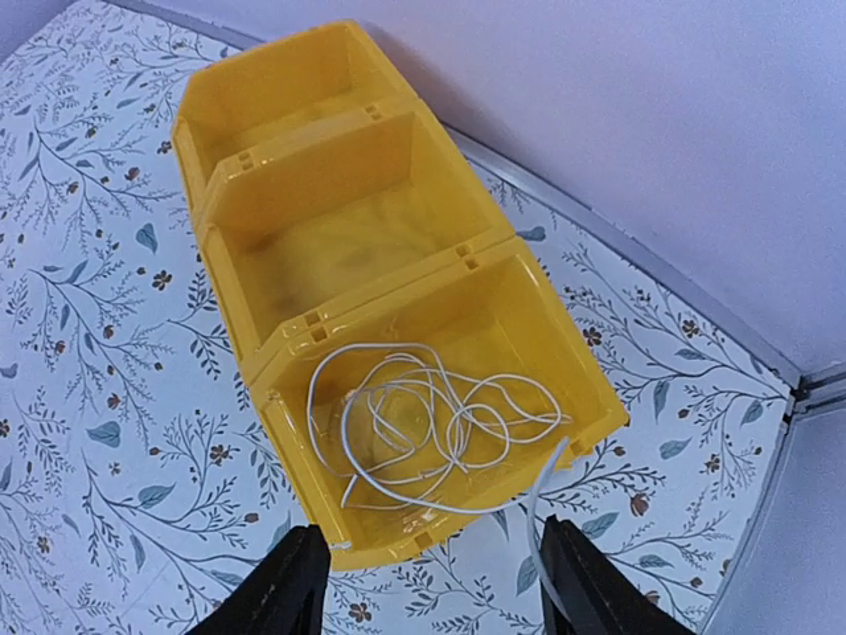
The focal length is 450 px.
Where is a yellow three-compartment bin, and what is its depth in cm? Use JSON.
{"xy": [348, 228], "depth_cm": 32.7}
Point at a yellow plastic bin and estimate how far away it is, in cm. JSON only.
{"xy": [274, 89], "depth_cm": 33.5}
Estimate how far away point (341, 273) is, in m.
0.314
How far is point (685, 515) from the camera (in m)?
0.270
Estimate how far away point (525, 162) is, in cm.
37.6
